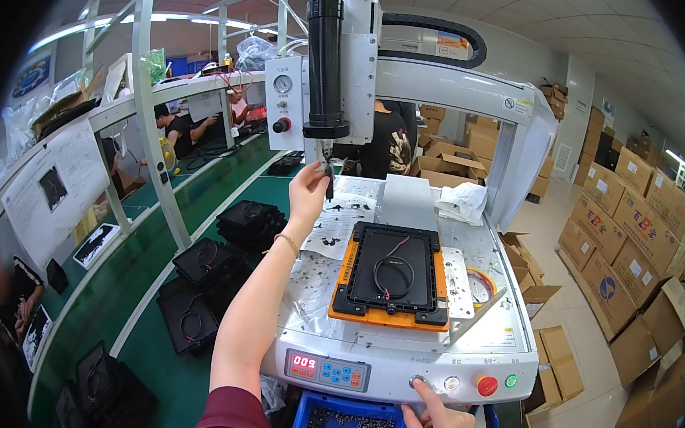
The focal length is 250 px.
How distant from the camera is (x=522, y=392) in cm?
21.3

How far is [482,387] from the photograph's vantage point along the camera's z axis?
8.62 inches

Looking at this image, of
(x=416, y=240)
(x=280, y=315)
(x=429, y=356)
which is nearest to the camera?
(x=429, y=356)

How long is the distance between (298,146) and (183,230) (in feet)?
1.59

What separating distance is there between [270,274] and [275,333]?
8.4cm

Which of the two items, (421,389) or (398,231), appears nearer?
(421,389)

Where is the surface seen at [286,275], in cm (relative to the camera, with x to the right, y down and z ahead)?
(-8.4, 8.9, 34.7)

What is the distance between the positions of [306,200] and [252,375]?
10.65 inches

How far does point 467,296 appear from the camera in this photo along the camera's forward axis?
302mm

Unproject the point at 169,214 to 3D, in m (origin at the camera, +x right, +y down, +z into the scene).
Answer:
(-0.556, -0.012, 0.641)

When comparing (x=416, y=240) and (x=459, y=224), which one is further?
(x=459, y=224)

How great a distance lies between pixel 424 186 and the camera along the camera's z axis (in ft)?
2.06

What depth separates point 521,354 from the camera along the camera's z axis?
0.798ft

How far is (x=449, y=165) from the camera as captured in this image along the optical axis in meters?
2.07

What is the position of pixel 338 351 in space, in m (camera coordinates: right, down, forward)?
(-0.007, 0.179, 0.284)

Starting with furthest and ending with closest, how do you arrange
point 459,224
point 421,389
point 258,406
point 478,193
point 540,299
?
point 540,299 → point 478,193 → point 459,224 → point 421,389 → point 258,406

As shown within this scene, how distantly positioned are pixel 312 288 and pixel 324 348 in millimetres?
106

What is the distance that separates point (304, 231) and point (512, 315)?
376 millimetres

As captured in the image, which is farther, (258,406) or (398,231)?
(398,231)

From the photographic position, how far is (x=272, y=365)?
0.28 m

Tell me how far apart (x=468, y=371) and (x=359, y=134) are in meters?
0.43

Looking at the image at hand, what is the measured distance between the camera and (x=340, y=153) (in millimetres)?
1303

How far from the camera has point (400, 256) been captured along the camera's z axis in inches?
13.79
